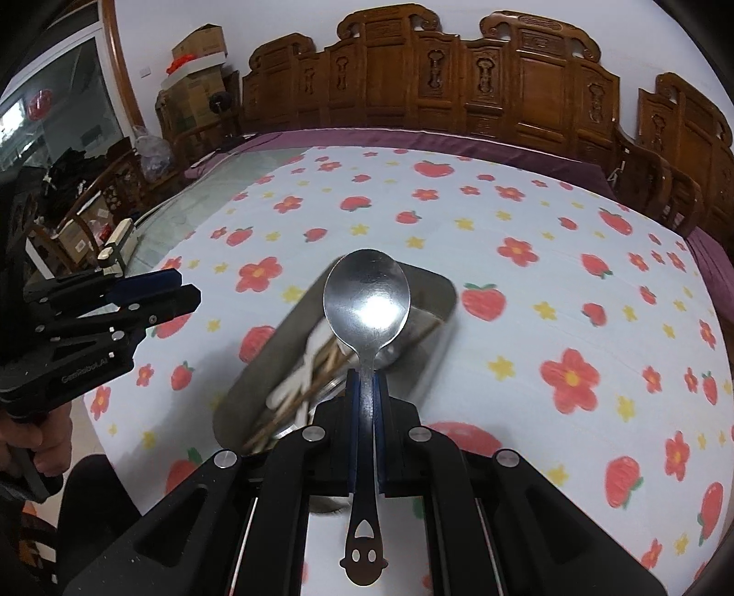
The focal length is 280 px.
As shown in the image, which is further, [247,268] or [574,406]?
[247,268]

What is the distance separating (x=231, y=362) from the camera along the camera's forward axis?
27.0 cm

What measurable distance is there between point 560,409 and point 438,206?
332mm

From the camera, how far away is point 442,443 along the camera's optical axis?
74mm

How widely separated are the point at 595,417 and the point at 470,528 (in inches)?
9.25

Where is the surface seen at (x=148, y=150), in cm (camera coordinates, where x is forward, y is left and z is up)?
(117.1, 136.4, 100.4)

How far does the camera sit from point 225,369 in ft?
0.872

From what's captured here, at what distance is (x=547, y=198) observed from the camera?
0.405 meters

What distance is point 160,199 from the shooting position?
1.315 m

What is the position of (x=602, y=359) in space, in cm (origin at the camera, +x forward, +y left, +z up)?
(21.0, -24.4, -5.1)

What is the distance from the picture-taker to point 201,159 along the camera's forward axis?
4.230 ft

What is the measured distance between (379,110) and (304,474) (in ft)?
4.705

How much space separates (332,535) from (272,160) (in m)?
0.821

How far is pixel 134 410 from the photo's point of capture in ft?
0.781

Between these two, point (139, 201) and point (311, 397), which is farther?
point (139, 201)

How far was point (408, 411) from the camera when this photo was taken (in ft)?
0.308

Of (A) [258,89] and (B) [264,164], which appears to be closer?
(B) [264,164]
